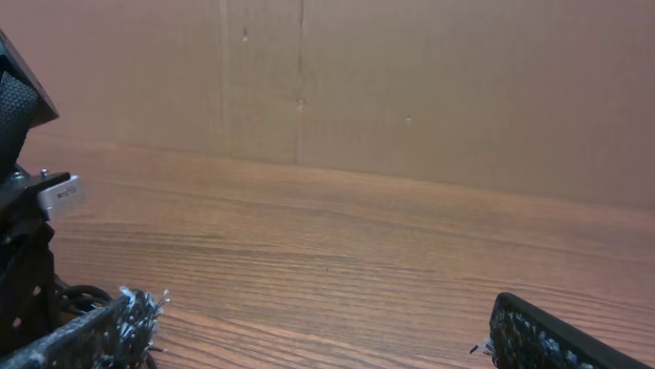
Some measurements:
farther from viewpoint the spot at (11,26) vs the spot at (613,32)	spot at (11,26)
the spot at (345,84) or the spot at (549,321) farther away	spot at (345,84)
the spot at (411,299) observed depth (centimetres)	35
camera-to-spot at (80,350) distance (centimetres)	7
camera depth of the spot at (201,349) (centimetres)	29
